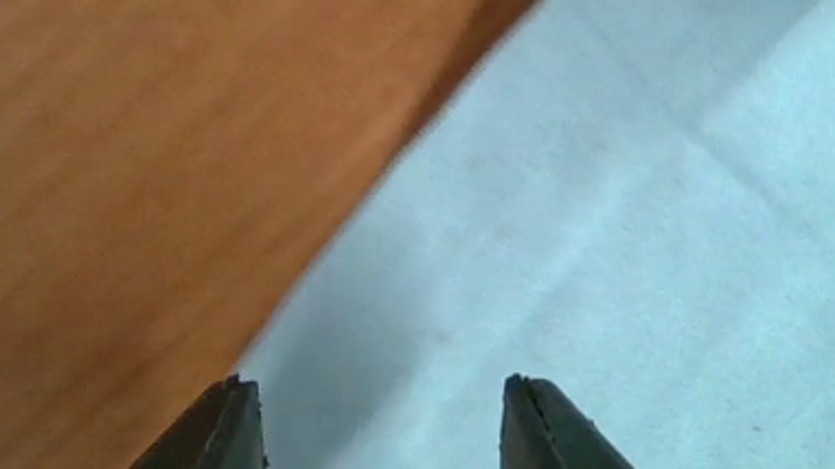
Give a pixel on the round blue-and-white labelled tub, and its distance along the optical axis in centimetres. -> Not in view
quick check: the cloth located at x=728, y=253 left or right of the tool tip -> Right
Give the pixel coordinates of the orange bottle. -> Not in view
